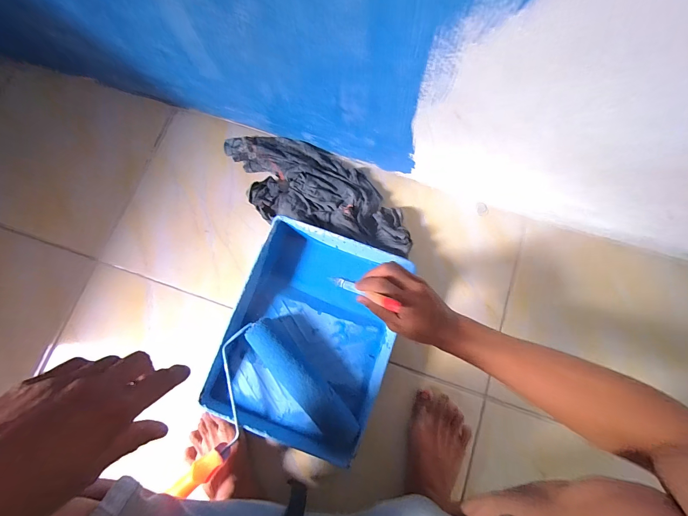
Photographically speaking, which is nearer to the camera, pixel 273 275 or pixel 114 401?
pixel 114 401

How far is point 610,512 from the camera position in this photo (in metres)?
0.220

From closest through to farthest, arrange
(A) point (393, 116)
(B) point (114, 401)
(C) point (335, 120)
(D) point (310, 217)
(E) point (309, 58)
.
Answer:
1. (B) point (114, 401)
2. (E) point (309, 58)
3. (A) point (393, 116)
4. (C) point (335, 120)
5. (D) point (310, 217)

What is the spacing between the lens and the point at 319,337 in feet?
1.827

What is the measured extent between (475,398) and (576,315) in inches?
9.75

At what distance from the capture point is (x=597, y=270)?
0.596 m

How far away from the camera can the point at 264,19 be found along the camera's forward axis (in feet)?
1.318

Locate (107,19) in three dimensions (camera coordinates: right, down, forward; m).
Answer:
(-0.381, -0.383, 0.500)

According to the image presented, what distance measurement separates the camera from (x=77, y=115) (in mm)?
749

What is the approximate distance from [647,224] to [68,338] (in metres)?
1.123

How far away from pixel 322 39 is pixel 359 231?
0.303m

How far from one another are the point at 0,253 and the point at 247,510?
740 mm

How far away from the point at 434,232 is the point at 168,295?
0.527 meters

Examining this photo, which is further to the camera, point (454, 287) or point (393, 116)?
point (454, 287)

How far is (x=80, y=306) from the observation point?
22.95 inches

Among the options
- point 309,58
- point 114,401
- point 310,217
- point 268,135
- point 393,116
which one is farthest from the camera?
point 268,135

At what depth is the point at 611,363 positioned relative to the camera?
1.833 feet

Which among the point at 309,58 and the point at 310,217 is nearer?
the point at 309,58

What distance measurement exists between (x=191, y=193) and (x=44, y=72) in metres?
0.464

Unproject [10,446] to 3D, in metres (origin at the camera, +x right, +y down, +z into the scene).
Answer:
(-0.179, 0.101, 0.167)

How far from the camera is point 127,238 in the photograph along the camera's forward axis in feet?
1.958

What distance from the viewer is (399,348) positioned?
0.601 m

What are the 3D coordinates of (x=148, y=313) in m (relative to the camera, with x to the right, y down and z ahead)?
(-0.365, 0.103, 0.580)
